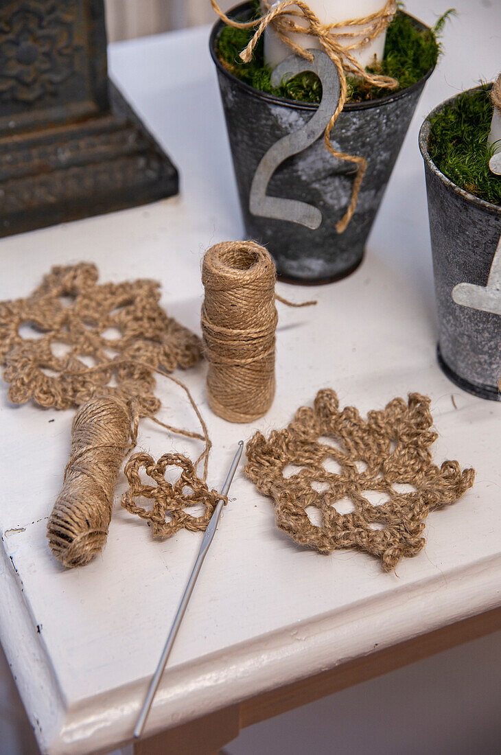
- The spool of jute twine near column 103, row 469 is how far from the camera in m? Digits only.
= 0.552
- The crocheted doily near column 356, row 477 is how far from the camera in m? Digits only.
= 0.576
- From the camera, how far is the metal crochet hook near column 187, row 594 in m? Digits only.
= 0.529
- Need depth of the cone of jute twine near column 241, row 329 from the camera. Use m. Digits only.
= 0.569
